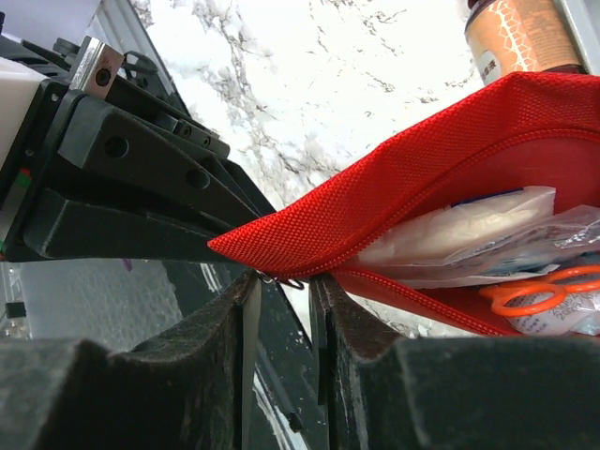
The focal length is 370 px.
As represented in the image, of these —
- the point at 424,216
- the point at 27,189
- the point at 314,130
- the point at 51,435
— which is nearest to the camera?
the point at 51,435

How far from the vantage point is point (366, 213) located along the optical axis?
0.377 feet

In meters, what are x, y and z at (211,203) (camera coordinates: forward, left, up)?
(0.148, 0.036, 0.009)

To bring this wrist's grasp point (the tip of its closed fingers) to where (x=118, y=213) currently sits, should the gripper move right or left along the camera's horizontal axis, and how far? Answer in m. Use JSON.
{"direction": "left", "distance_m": 0.057}

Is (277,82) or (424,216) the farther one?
(277,82)

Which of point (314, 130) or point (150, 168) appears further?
point (314, 130)

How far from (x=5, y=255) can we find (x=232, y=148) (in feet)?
0.884

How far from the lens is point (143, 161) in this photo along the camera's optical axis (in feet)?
0.409

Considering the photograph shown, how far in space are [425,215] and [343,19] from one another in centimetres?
23.8

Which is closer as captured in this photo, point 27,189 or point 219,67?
point 27,189

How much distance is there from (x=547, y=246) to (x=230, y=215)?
0.121 m

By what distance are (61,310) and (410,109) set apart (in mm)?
591

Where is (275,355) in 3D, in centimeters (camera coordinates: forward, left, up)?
(31.7, 2.3, -11.1)

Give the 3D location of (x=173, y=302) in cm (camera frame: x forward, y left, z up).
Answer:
(40.1, 13.9, -8.2)

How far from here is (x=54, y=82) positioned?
0.116 m

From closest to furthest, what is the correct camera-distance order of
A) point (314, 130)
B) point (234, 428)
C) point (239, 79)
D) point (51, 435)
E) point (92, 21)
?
point (51, 435) < point (234, 428) < point (314, 130) < point (239, 79) < point (92, 21)

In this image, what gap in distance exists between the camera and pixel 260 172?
347 mm

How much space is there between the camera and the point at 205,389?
6.1 cm

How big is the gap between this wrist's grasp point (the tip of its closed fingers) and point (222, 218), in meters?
0.034

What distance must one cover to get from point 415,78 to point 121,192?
219mm

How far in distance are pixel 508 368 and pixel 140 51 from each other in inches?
22.83

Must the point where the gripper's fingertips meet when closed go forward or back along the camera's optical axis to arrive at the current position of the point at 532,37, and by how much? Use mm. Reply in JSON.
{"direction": "forward", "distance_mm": 36}

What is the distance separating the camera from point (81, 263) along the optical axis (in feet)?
1.786

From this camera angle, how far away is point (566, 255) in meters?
0.132

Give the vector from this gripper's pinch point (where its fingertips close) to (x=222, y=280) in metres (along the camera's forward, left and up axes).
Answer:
(0.213, 0.071, -0.035)

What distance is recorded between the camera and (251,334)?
12.1 centimetres

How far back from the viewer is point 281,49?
344mm
